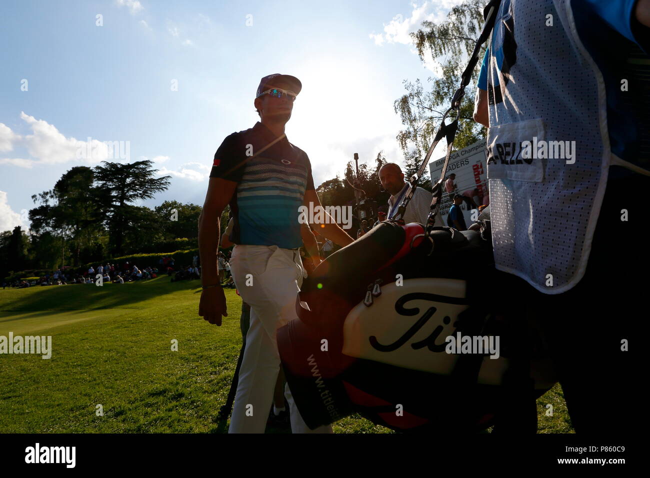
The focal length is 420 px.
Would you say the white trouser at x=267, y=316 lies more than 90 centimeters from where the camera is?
yes
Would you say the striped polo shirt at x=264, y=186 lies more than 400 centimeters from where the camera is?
no
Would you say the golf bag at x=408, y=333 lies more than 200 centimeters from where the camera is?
no
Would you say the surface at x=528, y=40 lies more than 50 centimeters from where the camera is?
yes
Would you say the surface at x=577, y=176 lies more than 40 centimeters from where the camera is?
yes
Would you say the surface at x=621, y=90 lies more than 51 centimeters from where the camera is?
yes
